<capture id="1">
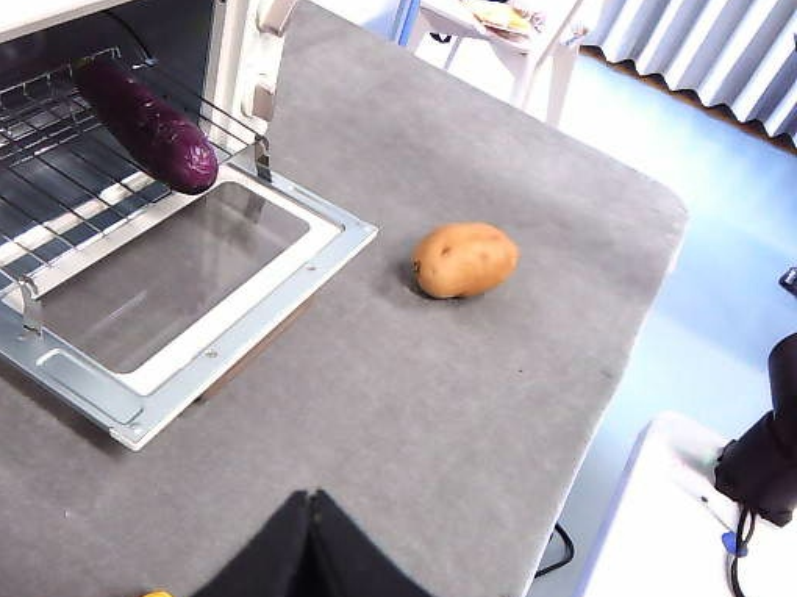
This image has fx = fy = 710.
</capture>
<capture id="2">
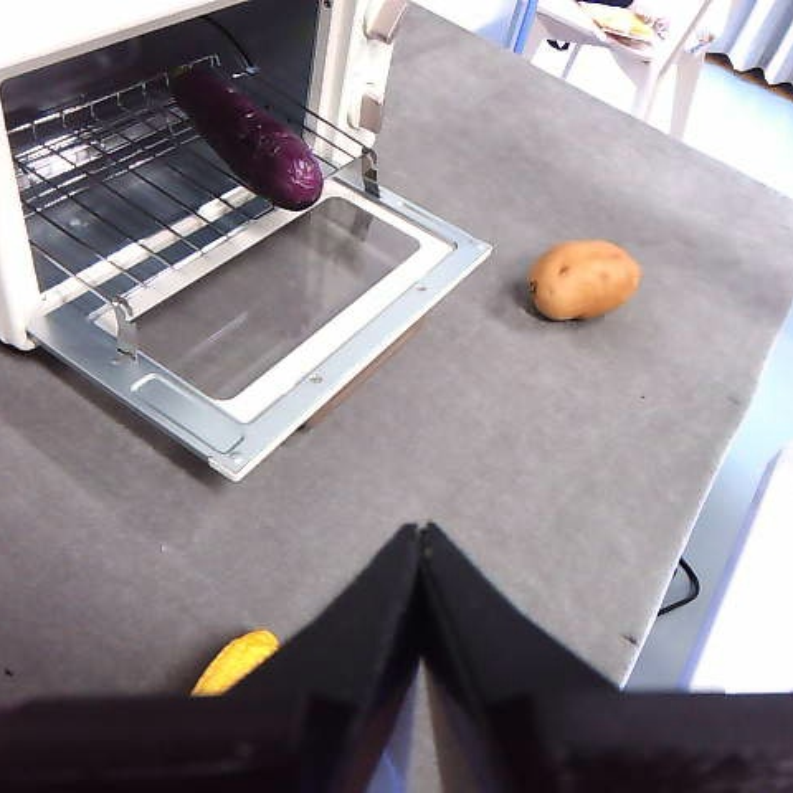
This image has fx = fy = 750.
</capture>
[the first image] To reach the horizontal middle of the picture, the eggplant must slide right.
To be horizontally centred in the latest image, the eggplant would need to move right.
